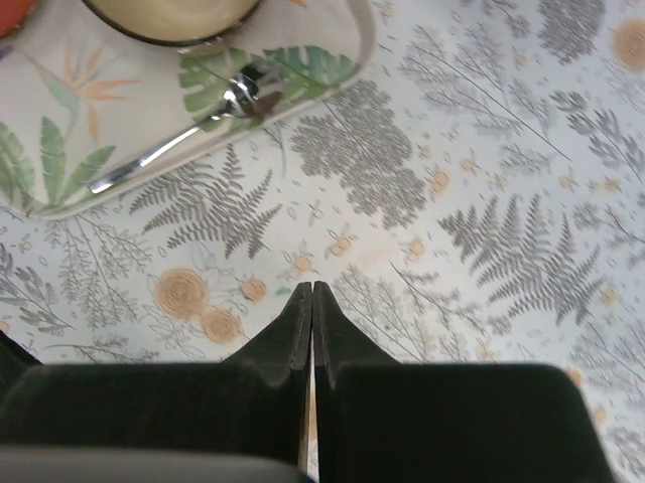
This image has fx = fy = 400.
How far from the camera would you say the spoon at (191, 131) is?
30.0 cm

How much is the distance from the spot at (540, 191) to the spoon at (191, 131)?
28.8 cm

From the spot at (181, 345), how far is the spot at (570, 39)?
40.5 cm

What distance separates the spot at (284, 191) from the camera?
31.4 cm

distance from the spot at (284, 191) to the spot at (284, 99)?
7.1 cm

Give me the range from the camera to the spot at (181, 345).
31.5 cm

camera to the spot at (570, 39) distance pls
32.5 cm

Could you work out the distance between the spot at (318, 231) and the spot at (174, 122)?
13.8 cm

